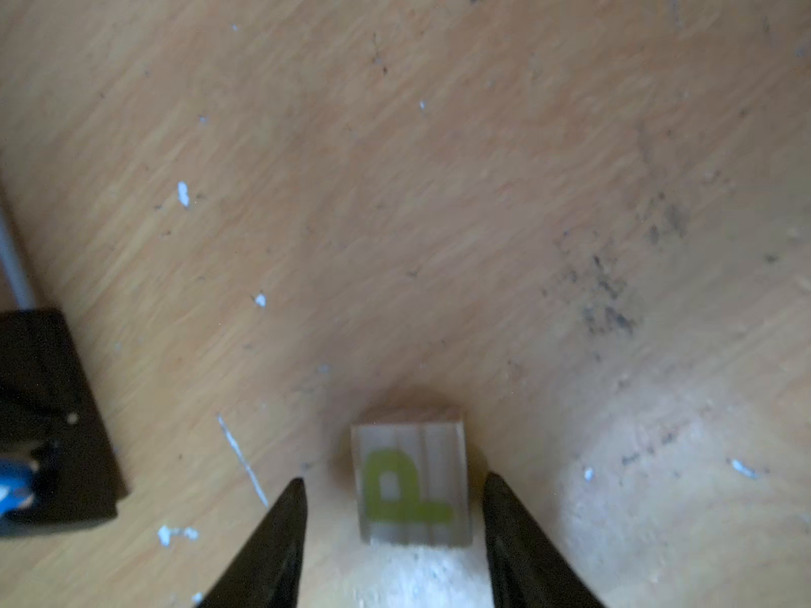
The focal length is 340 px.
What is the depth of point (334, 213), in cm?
10.6
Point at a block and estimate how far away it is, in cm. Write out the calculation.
Position in the image: (406, 442)
Opposite edges: (355, 481), (467, 473)
Apparent span = √((467 - 355)² + (481 - 473)²) = 112 px
True span ≈ 3.0 cm
Depth = focal length × true span / apparent span = 340 × 3.0 / 112 = 9.1 cm
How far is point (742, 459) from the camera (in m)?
0.084
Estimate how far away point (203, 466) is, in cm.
11.7
